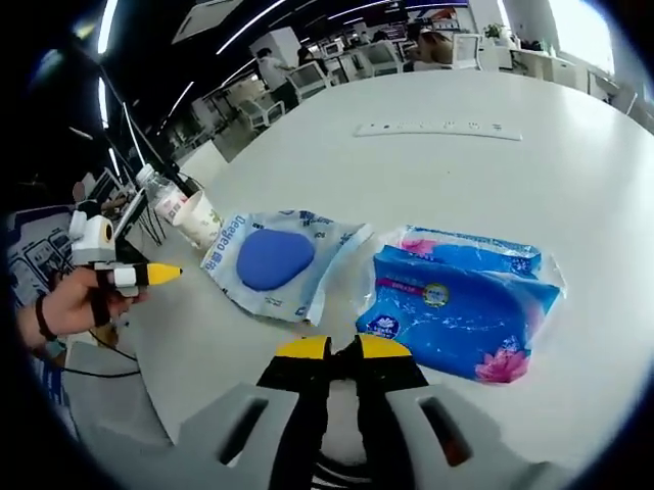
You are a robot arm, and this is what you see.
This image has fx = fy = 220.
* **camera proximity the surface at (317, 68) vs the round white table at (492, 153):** The round white table at (492, 153)
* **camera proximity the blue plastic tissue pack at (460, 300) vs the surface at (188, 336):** The blue plastic tissue pack at (460, 300)
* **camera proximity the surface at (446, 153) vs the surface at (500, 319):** The surface at (500, 319)
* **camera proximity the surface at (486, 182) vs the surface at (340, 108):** The surface at (486, 182)
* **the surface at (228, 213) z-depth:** 14.3 inches
